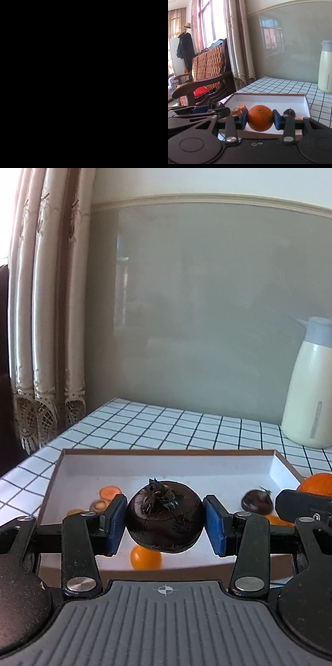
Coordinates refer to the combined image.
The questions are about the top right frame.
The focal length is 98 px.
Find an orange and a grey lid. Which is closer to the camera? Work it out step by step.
Orange: pixel (260, 118), depth ~ 11.3 cm
Grey lid: pixel (330, 46), depth ~ 34.3 cm
Compare the depths: 11.3 < 34.3
Closer: orange
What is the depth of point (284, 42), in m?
0.597
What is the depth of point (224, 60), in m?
0.856
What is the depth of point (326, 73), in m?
0.398
